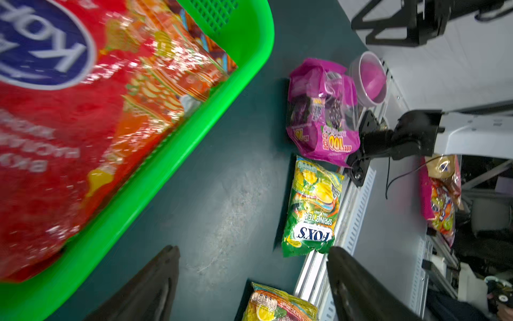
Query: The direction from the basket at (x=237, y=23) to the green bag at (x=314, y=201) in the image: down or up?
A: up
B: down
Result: B
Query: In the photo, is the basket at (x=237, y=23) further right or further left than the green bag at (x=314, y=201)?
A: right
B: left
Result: B
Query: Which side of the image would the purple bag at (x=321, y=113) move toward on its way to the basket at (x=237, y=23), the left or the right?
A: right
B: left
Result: B
